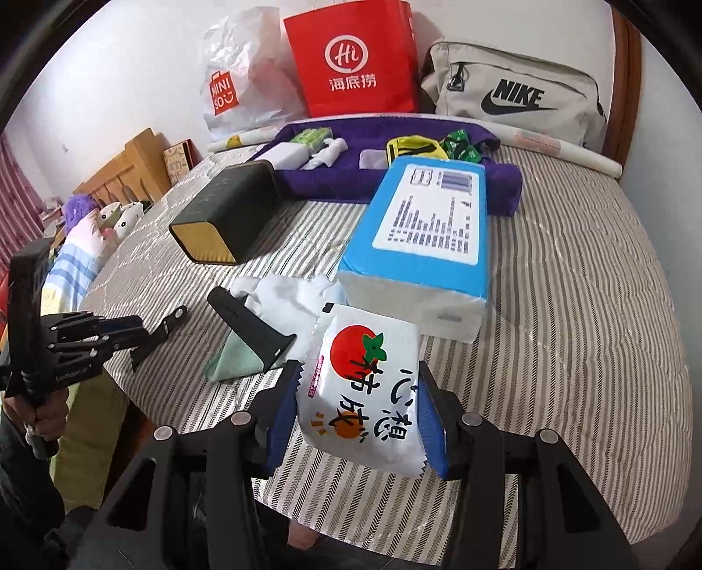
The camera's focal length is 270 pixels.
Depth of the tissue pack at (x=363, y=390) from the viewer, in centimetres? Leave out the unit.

9.8

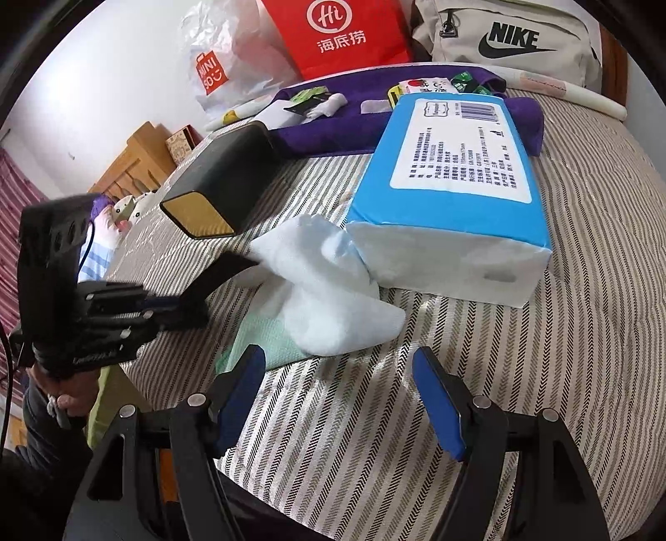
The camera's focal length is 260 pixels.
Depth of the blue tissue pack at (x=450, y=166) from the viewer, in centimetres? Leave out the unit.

10.2

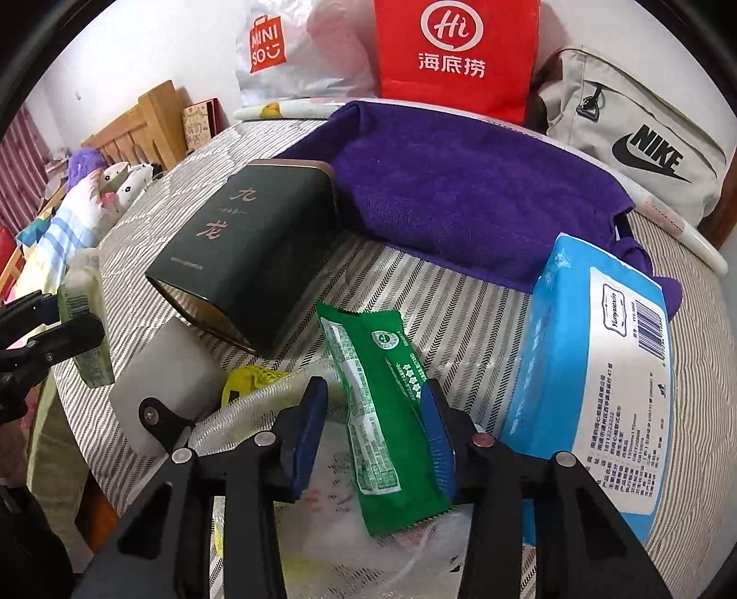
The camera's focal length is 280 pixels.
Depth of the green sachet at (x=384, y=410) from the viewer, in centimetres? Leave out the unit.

10.8

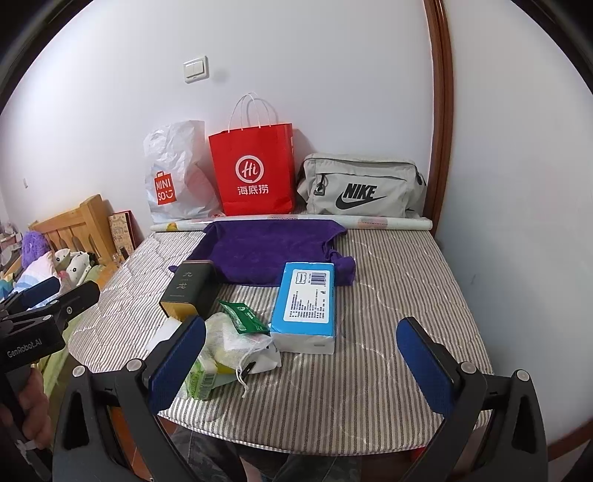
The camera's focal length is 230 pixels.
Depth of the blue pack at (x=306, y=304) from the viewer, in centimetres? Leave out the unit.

33.8

